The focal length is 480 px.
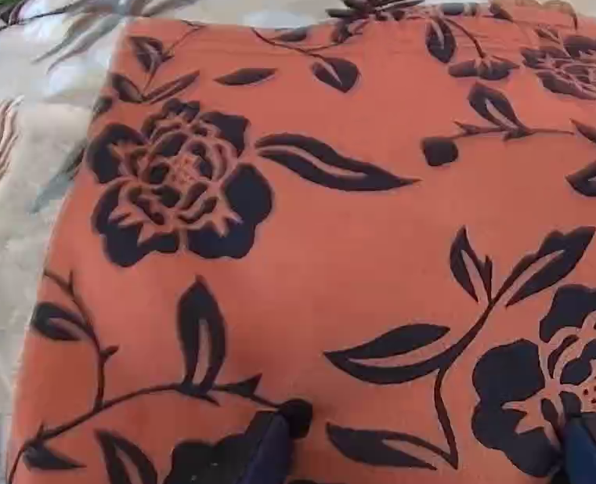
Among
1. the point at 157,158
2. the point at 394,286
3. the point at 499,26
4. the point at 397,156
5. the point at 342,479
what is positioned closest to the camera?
the point at 342,479

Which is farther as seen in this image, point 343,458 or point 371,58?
point 371,58

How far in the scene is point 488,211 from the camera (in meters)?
0.126

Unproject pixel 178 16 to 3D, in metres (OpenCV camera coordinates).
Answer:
(-0.092, -0.159, 0.309)

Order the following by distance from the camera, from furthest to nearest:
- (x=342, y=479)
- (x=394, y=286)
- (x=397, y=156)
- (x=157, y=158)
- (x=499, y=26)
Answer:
(x=499, y=26)
(x=157, y=158)
(x=397, y=156)
(x=394, y=286)
(x=342, y=479)

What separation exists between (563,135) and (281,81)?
104mm

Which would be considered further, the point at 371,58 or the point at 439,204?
the point at 371,58

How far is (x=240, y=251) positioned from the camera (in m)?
0.138

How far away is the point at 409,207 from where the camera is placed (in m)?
0.133

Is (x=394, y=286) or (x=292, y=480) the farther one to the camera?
(x=394, y=286)

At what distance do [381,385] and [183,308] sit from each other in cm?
5.9

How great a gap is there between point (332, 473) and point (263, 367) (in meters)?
0.032

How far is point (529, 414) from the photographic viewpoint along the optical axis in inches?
3.68

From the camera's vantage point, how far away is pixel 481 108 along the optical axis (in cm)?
15.1

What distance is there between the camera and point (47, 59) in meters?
0.328

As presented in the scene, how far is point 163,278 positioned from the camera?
139 millimetres

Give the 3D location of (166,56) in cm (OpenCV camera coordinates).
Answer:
(-6.3, -8.3, 20.1)

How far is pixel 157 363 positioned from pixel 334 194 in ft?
0.228

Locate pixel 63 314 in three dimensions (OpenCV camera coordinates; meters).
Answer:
(-0.076, 0.020, 0.139)

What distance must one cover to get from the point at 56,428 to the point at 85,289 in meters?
0.043

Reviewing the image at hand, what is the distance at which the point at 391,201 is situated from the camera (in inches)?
5.33

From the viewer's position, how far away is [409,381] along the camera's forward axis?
4.13 inches

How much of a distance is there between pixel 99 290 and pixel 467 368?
4.31 inches
